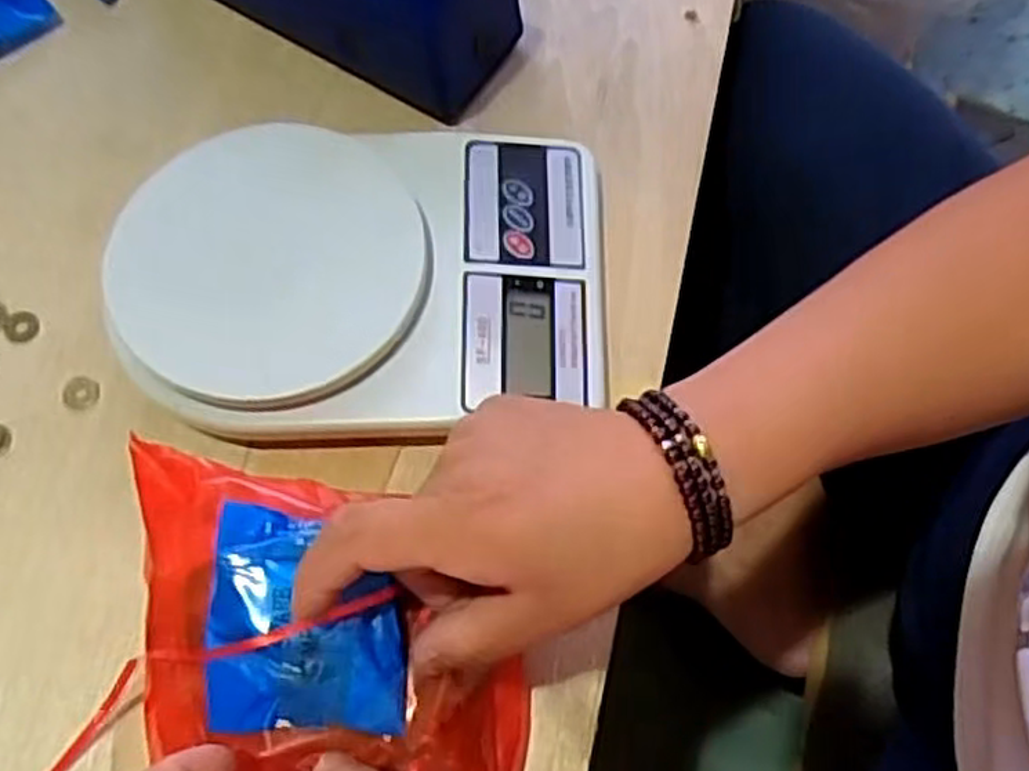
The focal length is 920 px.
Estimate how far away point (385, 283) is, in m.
0.393
